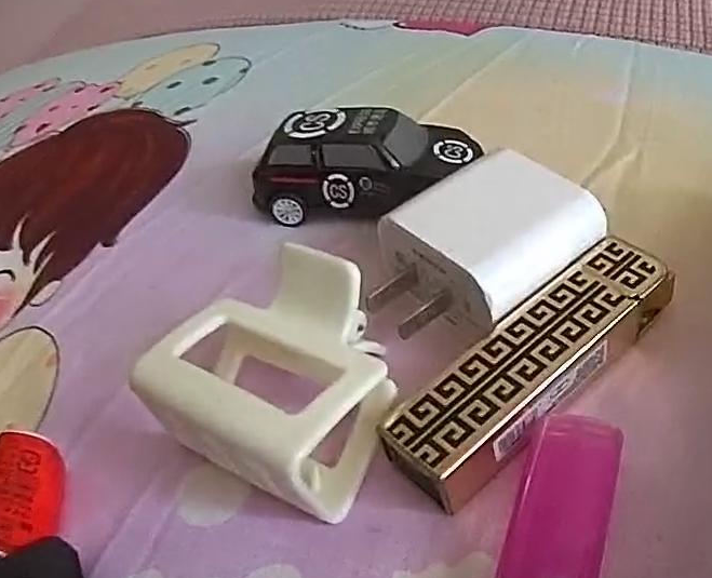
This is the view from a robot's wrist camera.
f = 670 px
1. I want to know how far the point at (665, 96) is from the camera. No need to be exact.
approximately 23 centimetres
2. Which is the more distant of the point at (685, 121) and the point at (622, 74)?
the point at (622, 74)
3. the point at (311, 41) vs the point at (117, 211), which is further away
the point at (311, 41)
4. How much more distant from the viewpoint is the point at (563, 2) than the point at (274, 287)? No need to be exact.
approximately 16 centimetres
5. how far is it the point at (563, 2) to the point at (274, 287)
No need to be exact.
approximately 26 centimetres
